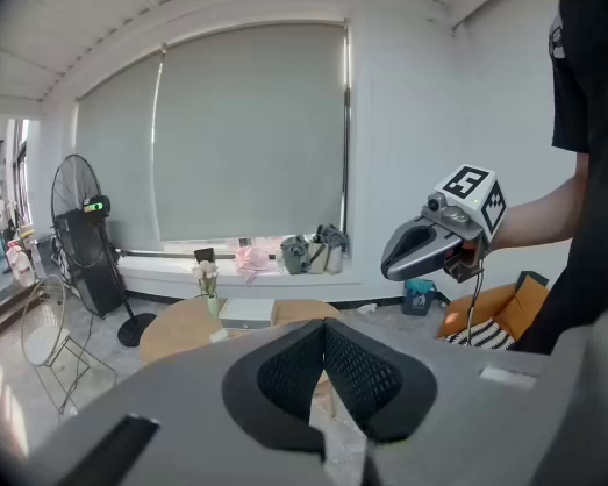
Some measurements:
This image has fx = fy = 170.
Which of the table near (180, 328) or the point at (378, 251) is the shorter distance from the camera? the table near (180, 328)
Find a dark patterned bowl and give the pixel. no dark patterned bowl visible
